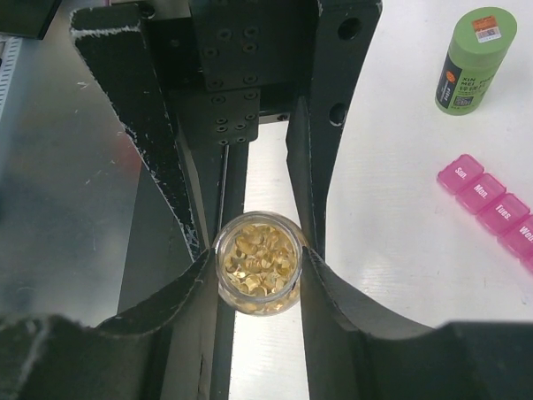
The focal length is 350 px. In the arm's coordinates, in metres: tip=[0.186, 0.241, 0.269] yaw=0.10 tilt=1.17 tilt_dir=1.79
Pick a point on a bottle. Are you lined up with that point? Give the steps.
Bottle: pixel (485, 33)
Going straight down, the gripper lands at: (260, 257)
Offset right in the picture ≈ 0.162 m
Offset up in the picture ≈ 0.215 m
Picture right, in the arm's axes = (cos(yaw), sin(yaw)) = (cos(0.10), sin(0.10)) = (0.995, 0.100)
Picture up, in the arm's axes = (-sin(yaw), cos(yaw)) = (-0.100, 0.995)
Move = offset right * picture right + offset up * picture up = 0.162 * (0.995, 0.100) + 0.215 * (-0.100, 0.995) = (0.140, 0.230) m
Target = tip + move = (0.186, 0.241) + (0.140, 0.230) = (0.326, 0.471) m
Length of the move = sqrt(0.140^2 + 0.230^2) = 0.269 m
Lined up (within 0.02 m)? 0.269 >= 0.02, so no
